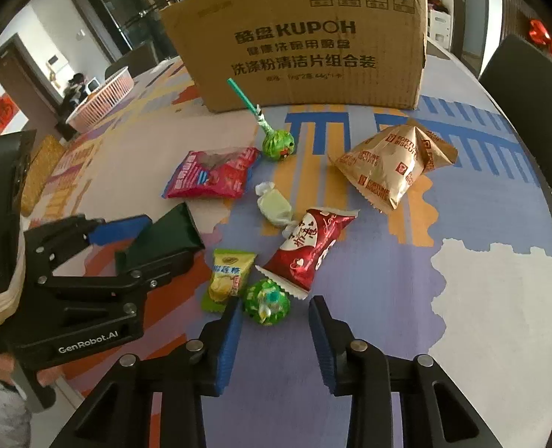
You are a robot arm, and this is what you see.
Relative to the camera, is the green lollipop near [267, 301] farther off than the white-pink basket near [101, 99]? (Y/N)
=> N
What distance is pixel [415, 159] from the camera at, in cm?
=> Somewhere near 11.7 cm.
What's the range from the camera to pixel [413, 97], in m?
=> It's 0.168 m away.
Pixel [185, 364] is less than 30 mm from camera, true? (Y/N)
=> N
